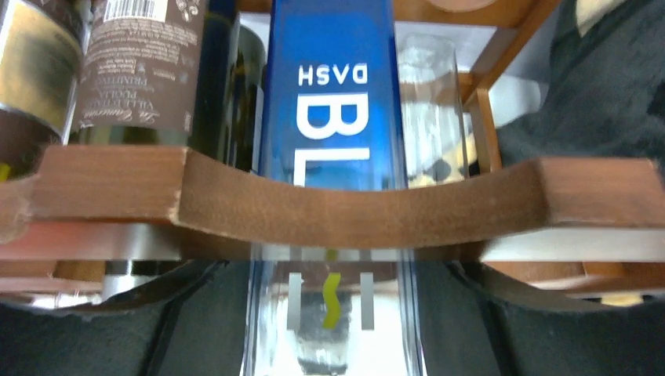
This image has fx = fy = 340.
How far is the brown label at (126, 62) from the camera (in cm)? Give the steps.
Actual span ≈ 5.2 cm
Endpoints: (83, 58), (197, 71)
Span in the image = √((197 - 83)² + (71 - 58)²) = 115 px
Distance from the camera = focal length · actual span / span in the image = 340 · 5.2 / 115 = 15.4 cm
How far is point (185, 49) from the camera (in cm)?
16.1
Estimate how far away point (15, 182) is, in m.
0.07
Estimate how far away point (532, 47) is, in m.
0.36
